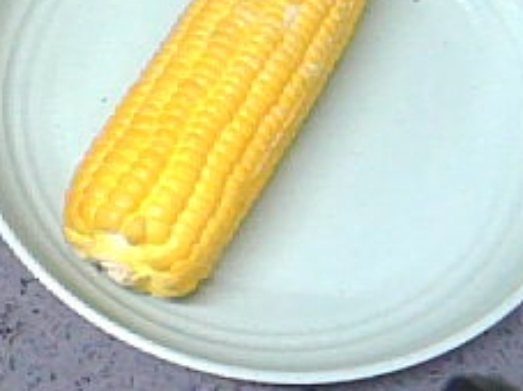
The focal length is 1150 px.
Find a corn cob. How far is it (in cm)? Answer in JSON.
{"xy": [167, 185], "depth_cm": 30.7}
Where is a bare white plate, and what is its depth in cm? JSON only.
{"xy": [431, 189], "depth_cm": 35.1}
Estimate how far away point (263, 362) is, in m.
0.321
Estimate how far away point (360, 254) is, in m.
0.343
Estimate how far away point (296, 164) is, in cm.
35.7
